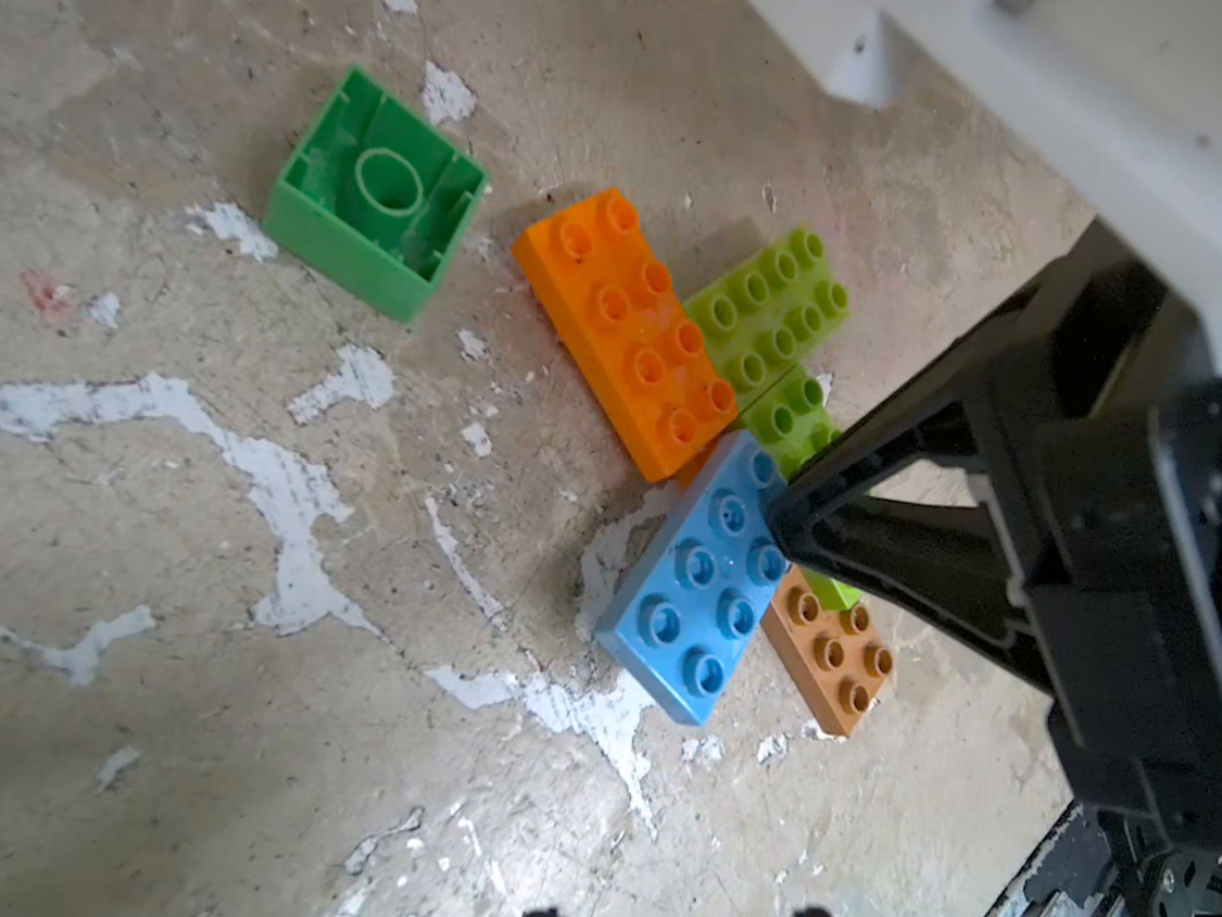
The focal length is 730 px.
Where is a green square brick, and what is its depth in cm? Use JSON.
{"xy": [377, 190], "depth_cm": 15.2}
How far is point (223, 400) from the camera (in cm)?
14.3
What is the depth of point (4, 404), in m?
0.123
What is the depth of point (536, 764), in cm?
17.2
